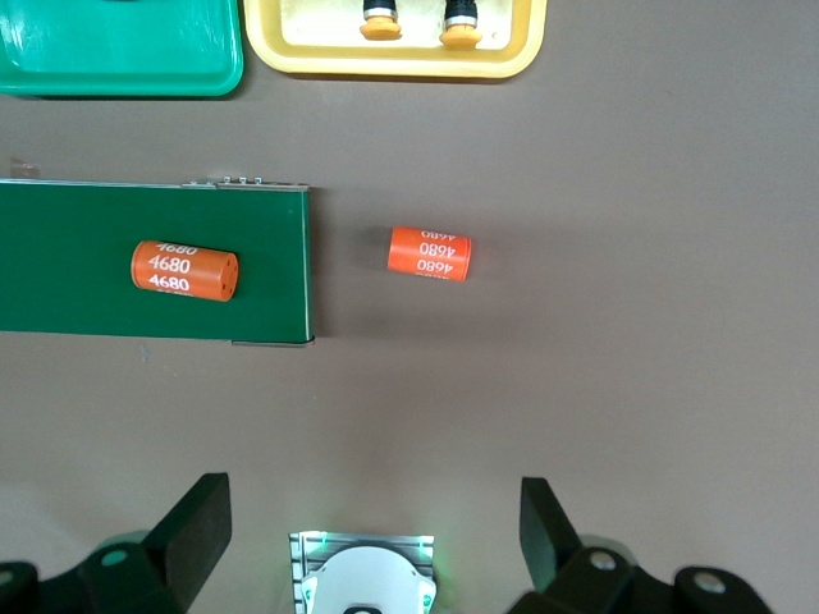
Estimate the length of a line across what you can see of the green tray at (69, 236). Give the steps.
Real size ≈ 14.9 cm
Edges: (155, 337), (156, 186)
Size in the image = √((156 - 155)² + (337 - 186)²) = 151 px
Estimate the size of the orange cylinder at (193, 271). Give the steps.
Real size ≈ 9.4 cm
Edges: (133, 262), (237, 278)
Size in the image = √((237 - 133)² + (278 - 262)²) = 105 px
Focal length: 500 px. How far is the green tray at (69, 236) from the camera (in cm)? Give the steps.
Depth = focal length · real size / size in the image = 500 · 14.9 / 151 = 49.3 cm
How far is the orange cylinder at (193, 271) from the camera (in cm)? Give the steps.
Depth = focal length · real size / size in the image = 500 · 9.4 / 105 = 44.8 cm
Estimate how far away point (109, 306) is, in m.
0.484
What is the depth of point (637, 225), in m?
0.522
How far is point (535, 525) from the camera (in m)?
0.128
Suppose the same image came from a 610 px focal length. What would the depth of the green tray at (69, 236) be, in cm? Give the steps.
Depth = focal length · real size / size in the image = 610 · 14.9 / 151 = 60.2 cm
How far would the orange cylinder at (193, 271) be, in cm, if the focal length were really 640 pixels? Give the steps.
Depth = focal length · real size / size in the image = 640 · 9.4 / 105 = 57.3 cm
